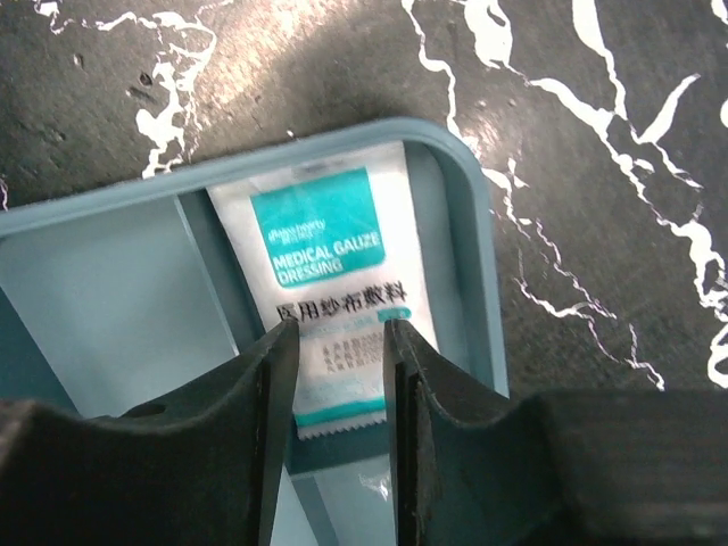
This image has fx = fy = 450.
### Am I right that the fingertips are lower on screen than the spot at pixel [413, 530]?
no

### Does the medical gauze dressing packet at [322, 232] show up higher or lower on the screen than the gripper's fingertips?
higher

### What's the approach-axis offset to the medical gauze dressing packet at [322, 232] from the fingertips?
roughly 1.7 cm

